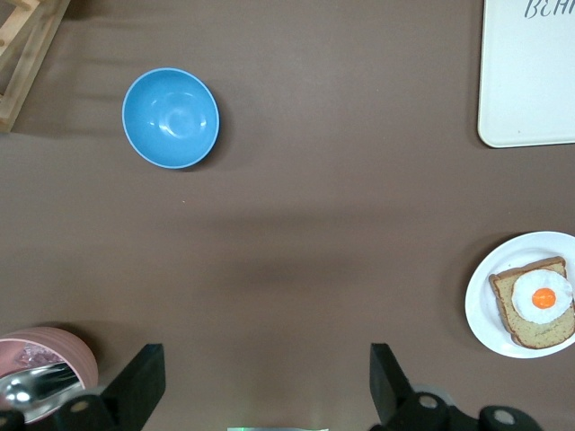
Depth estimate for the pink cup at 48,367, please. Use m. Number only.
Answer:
0.604
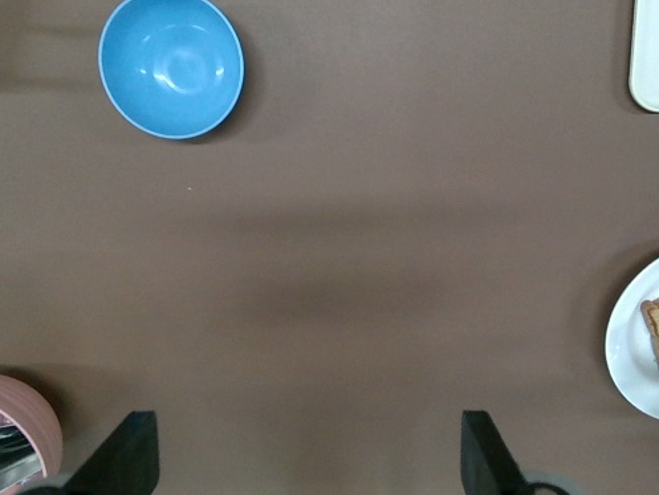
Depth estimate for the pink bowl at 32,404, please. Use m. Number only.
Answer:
0.601
